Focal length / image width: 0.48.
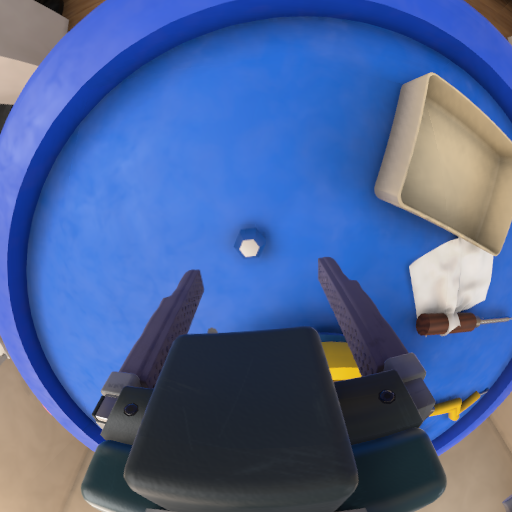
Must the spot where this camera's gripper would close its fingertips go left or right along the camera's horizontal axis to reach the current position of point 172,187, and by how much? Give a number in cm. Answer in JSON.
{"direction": "left", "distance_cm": 8.2}

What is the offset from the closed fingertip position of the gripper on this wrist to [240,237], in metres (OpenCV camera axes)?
(-0.016, -0.029, 0.052)

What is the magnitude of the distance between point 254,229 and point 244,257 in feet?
0.090

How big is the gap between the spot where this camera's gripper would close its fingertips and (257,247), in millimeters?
54

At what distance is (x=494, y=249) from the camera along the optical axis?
193 millimetres

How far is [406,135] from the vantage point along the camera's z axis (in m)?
0.163

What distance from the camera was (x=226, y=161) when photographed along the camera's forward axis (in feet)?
0.687

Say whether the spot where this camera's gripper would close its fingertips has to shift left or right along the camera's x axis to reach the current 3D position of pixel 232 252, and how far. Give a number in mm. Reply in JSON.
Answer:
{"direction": "left", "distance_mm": 26}

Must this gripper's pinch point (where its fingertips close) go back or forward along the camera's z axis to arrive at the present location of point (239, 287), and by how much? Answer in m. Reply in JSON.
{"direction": "forward", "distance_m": 0.087}

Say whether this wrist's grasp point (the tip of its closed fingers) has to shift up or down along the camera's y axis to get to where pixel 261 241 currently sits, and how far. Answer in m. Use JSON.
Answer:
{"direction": "up", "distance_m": 0.026}

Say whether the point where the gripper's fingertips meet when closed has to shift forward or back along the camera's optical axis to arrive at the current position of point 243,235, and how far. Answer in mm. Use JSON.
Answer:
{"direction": "forward", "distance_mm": 51}

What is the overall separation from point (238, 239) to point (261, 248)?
2.2 cm

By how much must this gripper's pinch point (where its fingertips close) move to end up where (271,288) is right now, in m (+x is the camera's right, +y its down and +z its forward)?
(0.014, 0.021, 0.088)

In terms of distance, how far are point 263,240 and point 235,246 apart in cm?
2.6

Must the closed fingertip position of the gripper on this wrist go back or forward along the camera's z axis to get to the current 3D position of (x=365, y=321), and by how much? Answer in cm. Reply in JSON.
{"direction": "back", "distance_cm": 7.5}

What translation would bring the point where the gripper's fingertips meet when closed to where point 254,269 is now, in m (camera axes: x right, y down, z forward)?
(-0.004, 0.001, 0.080)

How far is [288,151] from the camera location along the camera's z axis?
0.206 m

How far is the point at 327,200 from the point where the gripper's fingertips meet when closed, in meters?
0.107

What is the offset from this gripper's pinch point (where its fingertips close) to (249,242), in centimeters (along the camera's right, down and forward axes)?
(-0.8, -2.5, 4.8)

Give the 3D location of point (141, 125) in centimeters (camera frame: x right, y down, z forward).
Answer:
(-11.0, -12.5, 19.4)
